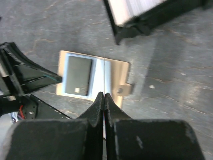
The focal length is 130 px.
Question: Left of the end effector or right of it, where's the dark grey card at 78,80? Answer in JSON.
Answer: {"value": "left"}

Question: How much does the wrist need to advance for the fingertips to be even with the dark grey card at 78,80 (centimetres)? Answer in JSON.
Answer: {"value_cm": 10.5}

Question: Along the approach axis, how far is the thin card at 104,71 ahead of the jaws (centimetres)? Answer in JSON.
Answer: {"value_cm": 10.8}

